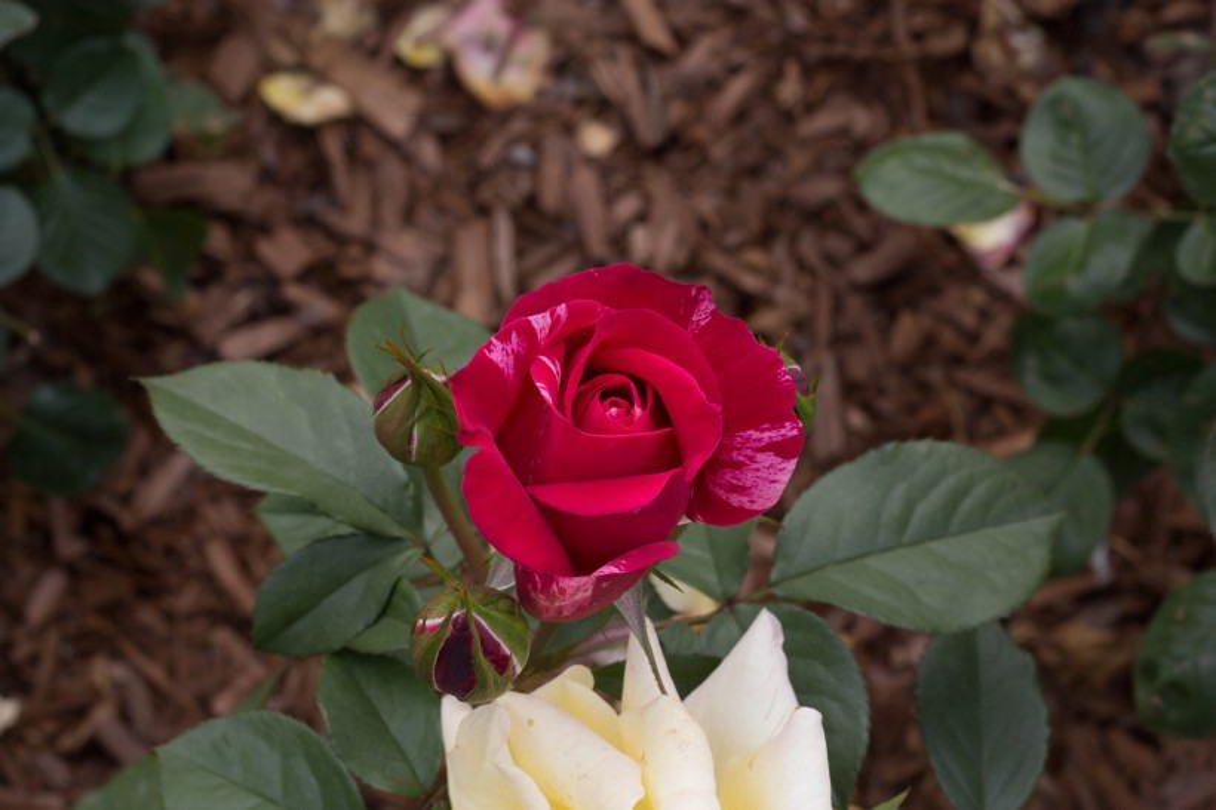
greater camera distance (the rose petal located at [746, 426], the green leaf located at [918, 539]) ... The green leaf
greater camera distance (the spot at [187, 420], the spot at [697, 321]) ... The spot at [187, 420]
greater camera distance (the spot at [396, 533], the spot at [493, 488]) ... The spot at [396, 533]
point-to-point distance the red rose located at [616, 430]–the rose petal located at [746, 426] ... 31 mm
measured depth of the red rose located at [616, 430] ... 378 mm
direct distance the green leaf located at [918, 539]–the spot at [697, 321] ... 149 mm
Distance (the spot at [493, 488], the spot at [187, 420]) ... 136 mm
